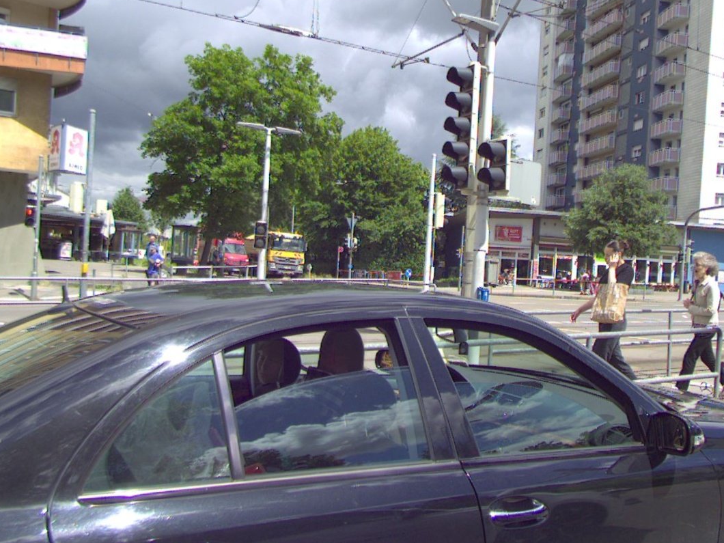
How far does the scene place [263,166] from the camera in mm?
28780

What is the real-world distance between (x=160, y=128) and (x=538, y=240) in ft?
125

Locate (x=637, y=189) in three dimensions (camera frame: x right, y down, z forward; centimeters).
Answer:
(2002, -571, 4887)

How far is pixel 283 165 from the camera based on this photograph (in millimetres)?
30498

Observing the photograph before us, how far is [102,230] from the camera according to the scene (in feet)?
157

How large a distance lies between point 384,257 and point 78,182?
153 ft

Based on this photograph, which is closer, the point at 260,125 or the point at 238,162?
the point at 238,162

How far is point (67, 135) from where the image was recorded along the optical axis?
22.8 metres

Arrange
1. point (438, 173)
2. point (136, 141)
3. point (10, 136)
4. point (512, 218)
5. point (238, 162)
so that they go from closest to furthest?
1. point (438, 173)
2. point (10, 136)
3. point (238, 162)
4. point (136, 141)
5. point (512, 218)

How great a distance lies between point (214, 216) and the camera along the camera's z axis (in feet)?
103

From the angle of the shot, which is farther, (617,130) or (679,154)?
(617,130)

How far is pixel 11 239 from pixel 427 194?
50.5 ft

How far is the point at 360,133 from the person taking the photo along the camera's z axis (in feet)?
211

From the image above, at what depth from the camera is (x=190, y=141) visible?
29.3 metres

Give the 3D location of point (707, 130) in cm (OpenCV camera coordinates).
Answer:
(3272, -1284, 6372)

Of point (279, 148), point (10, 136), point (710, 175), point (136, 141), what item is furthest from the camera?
point (710, 175)

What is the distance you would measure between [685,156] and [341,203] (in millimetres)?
33843

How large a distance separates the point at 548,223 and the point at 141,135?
3882 cm

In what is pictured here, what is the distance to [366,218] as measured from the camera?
6055 cm

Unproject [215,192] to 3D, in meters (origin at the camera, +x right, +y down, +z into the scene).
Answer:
(-6.91, -3.60, 31.73)

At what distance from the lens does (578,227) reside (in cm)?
4985

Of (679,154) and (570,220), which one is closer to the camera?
(570,220)

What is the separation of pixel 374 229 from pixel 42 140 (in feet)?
126
